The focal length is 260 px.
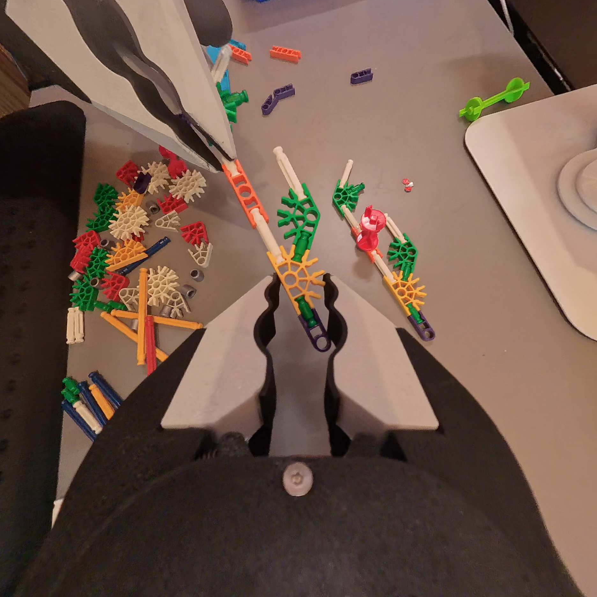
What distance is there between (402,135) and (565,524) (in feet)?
1.07

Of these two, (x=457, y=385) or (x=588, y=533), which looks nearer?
(x=457, y=385)

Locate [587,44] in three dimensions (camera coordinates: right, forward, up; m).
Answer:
(0.299, 0.266, 0.263)

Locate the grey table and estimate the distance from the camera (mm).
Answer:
[499, 372], 186 mm

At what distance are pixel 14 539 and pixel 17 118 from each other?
41.2cm

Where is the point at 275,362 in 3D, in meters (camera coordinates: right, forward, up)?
(-0.018, 0.208, -0.052)

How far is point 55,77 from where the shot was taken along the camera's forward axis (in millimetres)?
124

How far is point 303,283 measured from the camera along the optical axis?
8.97 inches

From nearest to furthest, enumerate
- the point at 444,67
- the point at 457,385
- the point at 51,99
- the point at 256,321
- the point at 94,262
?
the point at 457,385, the point at 256,321, the point at 94,262, the point at 444,67, the point at 51,99

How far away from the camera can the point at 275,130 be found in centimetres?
28.2

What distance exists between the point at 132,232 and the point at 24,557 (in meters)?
0.25

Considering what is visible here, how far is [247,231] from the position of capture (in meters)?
0.25

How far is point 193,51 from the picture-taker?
114 mm

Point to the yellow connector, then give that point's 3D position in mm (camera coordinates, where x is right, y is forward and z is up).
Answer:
[298,278], at (0, 138, 10)

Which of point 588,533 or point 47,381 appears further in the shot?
point 47,381

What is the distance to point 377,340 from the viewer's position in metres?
0.09

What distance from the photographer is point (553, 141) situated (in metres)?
0.23

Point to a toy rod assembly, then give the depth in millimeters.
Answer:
(295,246), 143 millimeters

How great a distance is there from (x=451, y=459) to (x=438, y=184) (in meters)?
0.25

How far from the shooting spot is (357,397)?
69 millimetres
